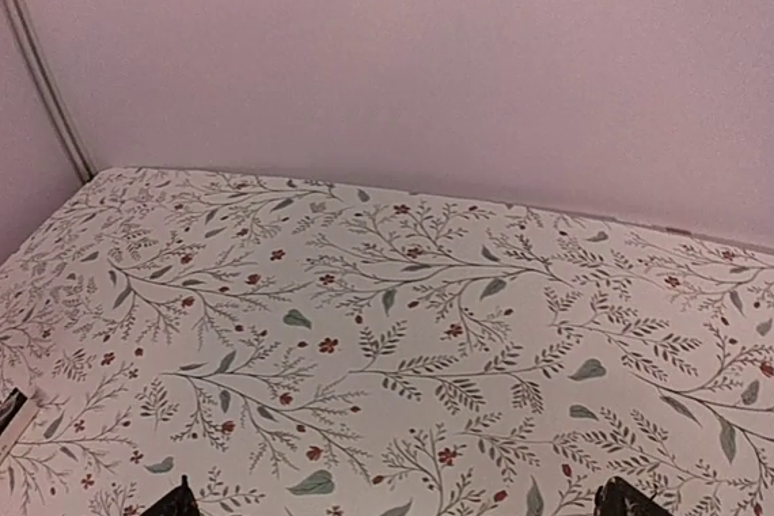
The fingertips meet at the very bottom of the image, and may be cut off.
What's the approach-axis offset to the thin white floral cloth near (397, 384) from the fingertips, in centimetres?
22.4cm forward.

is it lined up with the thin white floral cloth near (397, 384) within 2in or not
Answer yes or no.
no

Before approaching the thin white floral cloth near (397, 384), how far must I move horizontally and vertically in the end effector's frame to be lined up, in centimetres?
0.4cm right, 14.1cm down.

